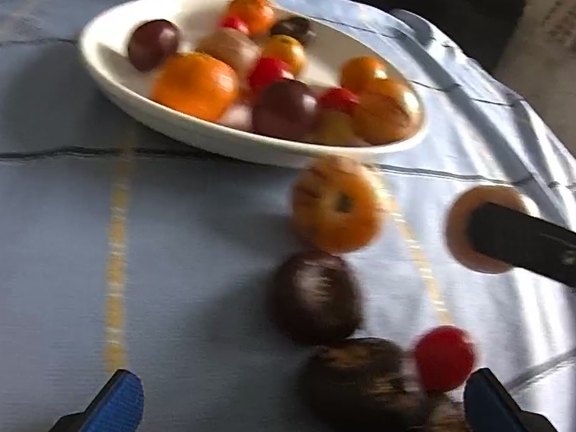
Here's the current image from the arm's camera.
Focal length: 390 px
Q: Width of the dark wrinkled fruit at pixel [314, 291] please. I need it in metres.
A: 0.034 m.
Q: Measure how far the white plate at pixel [197, 15] and the dark wrinkled fruit at pixel [314, 291] are from each other. I need it in metres.
A: 0.305 m.
